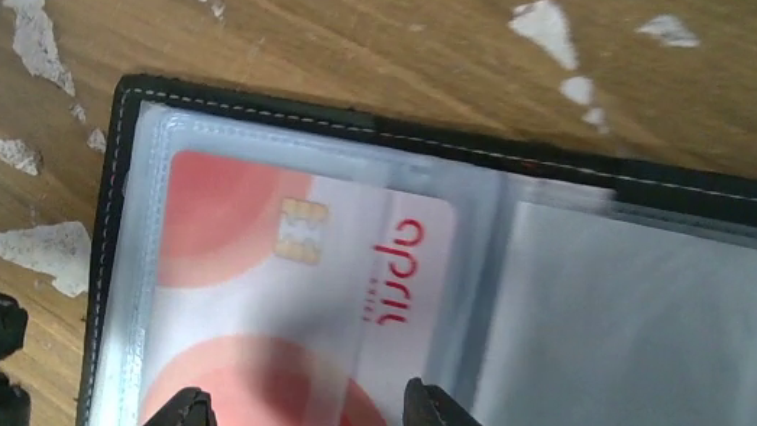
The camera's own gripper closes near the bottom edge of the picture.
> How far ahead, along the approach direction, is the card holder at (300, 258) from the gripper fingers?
Approximately 0.019 m
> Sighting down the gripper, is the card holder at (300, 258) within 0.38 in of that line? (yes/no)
No
